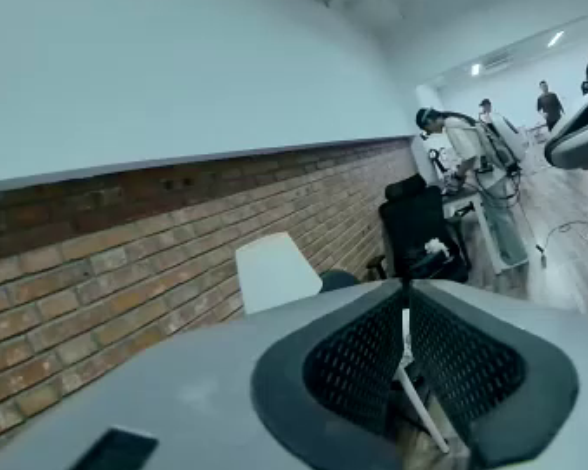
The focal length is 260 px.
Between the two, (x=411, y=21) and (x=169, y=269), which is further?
(x=411, y=21)

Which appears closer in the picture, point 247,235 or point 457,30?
point 247,235

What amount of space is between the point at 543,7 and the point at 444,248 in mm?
3365

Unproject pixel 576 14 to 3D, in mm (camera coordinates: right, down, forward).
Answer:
(3209, -2506, 1100)

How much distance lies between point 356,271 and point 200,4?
63.92 inches

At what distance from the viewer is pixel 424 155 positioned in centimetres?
316.8

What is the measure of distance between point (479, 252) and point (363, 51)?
2.465 meters

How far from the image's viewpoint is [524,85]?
2.518 m

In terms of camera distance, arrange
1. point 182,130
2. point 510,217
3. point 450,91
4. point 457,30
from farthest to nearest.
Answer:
point 450,91 > point 457,30 > point 510,217 > point 182,130

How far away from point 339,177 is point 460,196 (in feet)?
3.093

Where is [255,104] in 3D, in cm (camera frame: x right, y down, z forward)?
(-19.7, -55.2, 110.7)

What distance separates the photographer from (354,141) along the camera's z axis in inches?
70.75

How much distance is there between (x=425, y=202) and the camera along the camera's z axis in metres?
1.782

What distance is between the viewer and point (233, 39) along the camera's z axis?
1.033 metres

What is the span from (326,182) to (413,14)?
9.563 feet

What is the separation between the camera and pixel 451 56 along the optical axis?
237.8 cm

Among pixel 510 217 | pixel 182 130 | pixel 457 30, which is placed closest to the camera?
pixel 182 130

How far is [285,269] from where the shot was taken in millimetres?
713

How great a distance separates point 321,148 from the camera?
65.71 inches

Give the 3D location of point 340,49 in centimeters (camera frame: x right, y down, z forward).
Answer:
(30.1, -157.8, 188.4)

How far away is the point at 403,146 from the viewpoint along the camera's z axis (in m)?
3.023

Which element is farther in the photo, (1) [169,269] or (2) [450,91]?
(2) [450,91]

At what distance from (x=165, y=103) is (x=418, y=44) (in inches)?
131.96
